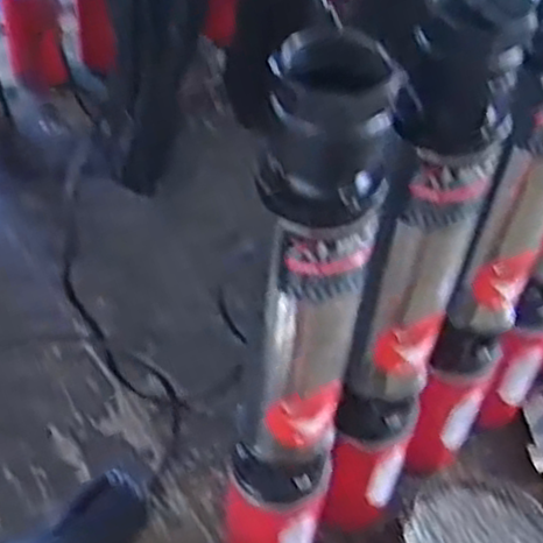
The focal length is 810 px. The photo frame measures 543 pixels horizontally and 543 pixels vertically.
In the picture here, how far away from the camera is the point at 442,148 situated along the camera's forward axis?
432 millimetres

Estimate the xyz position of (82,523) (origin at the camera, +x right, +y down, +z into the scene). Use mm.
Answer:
(-162, 215, 697)

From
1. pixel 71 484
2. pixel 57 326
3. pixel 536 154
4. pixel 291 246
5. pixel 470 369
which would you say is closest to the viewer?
pixel 291 246

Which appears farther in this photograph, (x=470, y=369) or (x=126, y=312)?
(x=126, y=312)

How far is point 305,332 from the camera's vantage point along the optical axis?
46.9cm

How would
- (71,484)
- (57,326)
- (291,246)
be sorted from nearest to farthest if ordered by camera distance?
(291,246)
(71,484)
(57,326)

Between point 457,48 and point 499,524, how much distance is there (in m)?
0.52

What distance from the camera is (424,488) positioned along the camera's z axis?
77.3 cm

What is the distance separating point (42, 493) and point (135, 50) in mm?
470

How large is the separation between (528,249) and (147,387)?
41.9 cm

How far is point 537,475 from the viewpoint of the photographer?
2.645 ft

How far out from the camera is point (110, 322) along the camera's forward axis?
89.4 centimetres

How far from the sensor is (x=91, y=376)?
33.49 inches

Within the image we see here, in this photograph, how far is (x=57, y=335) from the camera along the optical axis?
0.88m

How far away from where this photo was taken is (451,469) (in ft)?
2.62

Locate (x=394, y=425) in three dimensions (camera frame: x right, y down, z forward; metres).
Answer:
(0.095, 0.120, 0.636)

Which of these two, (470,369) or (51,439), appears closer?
(470,369)

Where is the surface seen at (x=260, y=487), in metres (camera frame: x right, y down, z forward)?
(-0.008, 0.157, 0.593)

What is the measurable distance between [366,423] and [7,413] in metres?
0.39

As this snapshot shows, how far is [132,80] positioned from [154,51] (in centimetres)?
2.8

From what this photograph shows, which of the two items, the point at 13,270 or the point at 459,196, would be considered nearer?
the point at 459,196

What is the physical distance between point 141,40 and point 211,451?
45.4 cm

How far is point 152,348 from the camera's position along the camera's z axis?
2.789 ft
